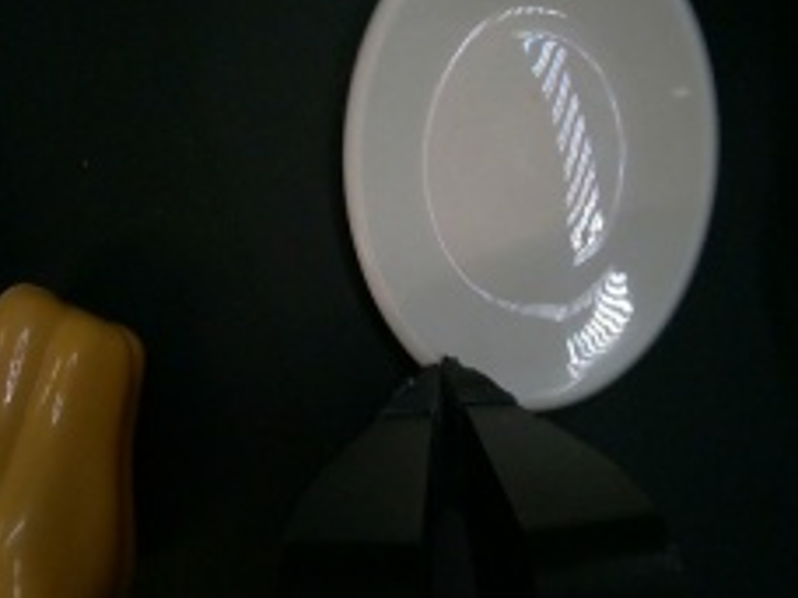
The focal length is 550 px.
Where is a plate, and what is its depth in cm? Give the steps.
Location: (533, 120)
Edges: (344, 148), (715, 148)
Size in the image = 715 − 344 = 371 px
Real size ≈ 10.4 cm
Depth = focal length × real size ÷ size in the image = 550 × 10.4 ÷ 371 = 15.4 cm
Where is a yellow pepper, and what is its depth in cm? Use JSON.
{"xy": [50, 386], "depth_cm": 11.3}
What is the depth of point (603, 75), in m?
0.152
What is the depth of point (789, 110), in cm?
16.9
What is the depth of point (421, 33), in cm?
14.1
